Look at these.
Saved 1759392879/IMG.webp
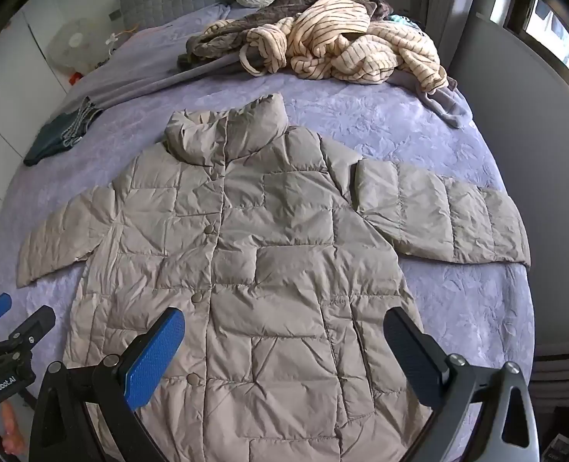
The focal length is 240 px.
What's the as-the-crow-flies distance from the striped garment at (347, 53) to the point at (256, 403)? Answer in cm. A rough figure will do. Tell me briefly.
It's about 67 centimeters.

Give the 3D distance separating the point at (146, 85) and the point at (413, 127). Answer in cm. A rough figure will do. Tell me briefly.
My estimate is 75 centimeters.

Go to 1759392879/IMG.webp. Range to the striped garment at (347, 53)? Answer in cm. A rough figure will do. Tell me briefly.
The camera is 43 centimeters from the striped garment at (347, 53).

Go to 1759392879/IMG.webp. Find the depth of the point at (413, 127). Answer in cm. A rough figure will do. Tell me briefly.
Maybe 42 centimeters.

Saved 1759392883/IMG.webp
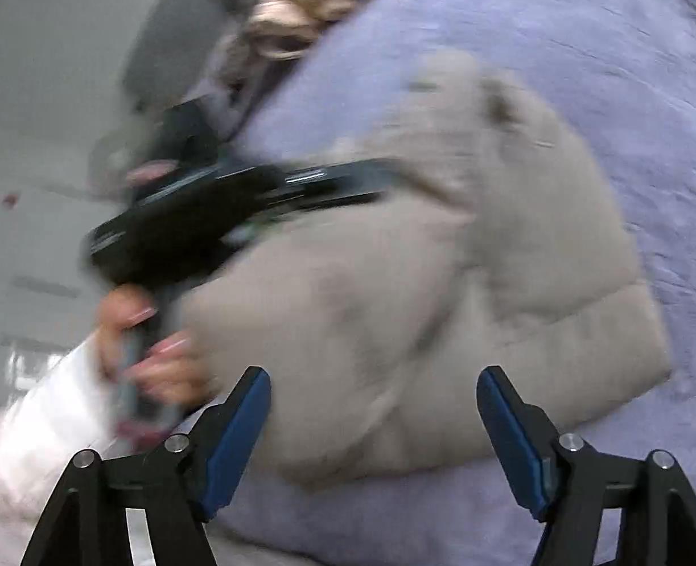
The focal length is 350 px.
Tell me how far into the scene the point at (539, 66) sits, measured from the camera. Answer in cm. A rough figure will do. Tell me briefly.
That's 23 centimeters.

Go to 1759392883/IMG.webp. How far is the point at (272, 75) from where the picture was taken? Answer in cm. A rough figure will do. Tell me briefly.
Roughly 72 centimeters.

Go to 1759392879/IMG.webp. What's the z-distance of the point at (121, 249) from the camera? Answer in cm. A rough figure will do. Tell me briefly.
The point at (121, 249) sits about 31 centimeters away.

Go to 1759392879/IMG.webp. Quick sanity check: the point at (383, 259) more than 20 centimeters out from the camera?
Yes

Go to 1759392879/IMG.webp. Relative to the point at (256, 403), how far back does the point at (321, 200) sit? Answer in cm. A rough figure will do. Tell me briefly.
The point at (321, 200) is farther by 11 centimeters.

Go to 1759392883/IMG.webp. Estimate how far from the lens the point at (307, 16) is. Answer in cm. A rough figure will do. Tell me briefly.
Maybe 56 centimeters.

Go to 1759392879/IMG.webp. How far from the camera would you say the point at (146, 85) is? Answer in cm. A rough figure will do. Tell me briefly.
54 centimeters.

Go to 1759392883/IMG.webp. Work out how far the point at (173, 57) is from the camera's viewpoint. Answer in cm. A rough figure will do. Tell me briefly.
Somewhere near 138 centimeters.

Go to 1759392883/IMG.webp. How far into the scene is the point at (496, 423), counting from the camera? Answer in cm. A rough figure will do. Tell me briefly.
Roughly 9 centimeters.

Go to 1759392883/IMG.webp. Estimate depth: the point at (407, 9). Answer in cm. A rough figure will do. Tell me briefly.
Roughly 39 centimeters.

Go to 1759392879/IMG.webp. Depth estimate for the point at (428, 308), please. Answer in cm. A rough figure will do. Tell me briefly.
Estimated at 27 centimeters.

